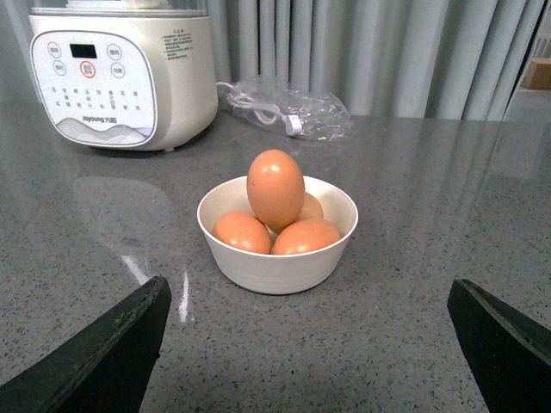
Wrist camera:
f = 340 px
Ignoring sideways offset, the white rice cooker located at [123, 68] is ahead of the fingertips along the gripper's pointing direction by 332 mm.
The sideways correction needed to align the end effector with the egg located at [238, 228] is 35 mm to the left.
Projected onto the approach axis, the distance from the fingertips to the egg located at [238, 228] comes to 129 mm.
Lining up the fingers on the white rice cooker located at [123, 68] means moving them 180 mm to the left and 17 mm up.
In the gripper's forward direction, the gap from the tips to the white bowl located at [261, 273] measures 95 mm.
With respect to the fingers, the white bowl located at [261, 273] is located on the left.
